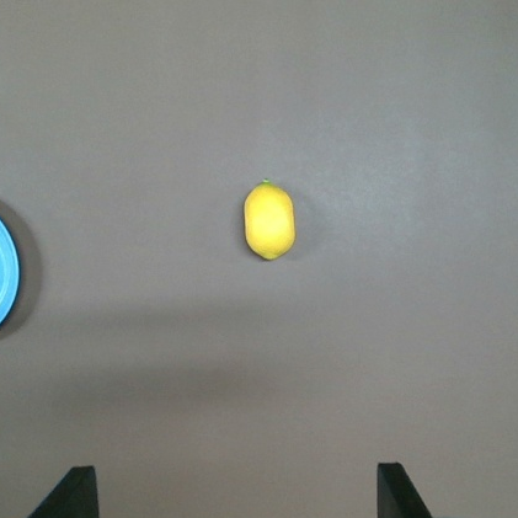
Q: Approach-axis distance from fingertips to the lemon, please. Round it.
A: 39 cm
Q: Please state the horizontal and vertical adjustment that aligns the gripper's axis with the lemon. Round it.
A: Right by 1 cm; up by 10 cm
